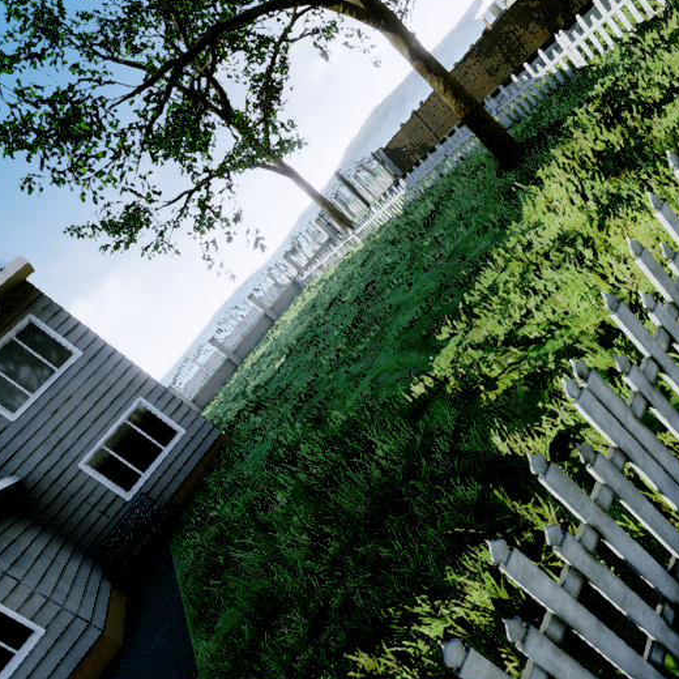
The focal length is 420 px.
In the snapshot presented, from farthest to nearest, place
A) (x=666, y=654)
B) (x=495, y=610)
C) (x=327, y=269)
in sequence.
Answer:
1. (x=327, y=269)
2. (x=495, y=610)
3. (x=666, y=654)

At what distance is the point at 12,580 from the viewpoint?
5.91 meters

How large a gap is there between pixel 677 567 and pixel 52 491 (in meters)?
10.6

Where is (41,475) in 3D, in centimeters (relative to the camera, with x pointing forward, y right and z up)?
(866, -651, -298)

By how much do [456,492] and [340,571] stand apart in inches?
51.6

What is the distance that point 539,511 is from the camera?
8.77 feet

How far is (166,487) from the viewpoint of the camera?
9707mm

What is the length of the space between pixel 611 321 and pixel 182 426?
930 cm

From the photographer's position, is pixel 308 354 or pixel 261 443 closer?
pixel 261 443

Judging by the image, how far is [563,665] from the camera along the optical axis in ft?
4.95

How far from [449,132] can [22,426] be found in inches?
984

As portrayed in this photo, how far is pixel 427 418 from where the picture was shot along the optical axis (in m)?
4.37

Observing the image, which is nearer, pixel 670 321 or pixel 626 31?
pixel 670 321

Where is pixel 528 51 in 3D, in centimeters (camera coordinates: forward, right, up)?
(2058, 874, 1339)

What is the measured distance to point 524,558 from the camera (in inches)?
59.7

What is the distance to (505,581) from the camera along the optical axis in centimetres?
256

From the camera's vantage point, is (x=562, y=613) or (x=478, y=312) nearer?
(x=562, y=613)

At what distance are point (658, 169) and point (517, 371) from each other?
253cm

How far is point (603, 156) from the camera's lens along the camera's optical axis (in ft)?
18.0

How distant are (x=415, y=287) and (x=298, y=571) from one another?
530 cm

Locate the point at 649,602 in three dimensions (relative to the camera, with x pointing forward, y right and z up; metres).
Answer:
(1.98, 1.45, -1.23)

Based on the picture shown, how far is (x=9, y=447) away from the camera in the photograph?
8520mm

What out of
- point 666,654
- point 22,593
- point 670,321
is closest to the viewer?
point 666,654
